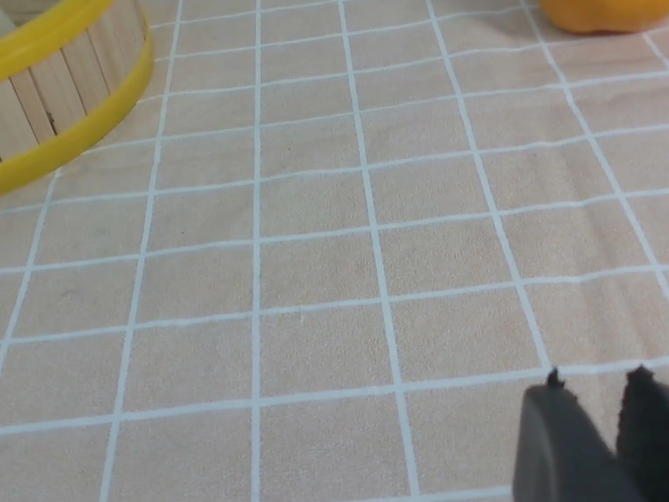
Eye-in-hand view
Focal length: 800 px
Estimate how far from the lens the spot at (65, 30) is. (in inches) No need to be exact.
14 in.
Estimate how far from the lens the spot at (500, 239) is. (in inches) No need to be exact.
13 in.
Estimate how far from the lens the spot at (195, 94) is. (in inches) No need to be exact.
17 in.
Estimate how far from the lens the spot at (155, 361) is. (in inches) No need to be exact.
12 in.
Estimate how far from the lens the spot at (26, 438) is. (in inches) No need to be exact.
11 in.
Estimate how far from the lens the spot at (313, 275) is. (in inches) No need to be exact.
13 in.
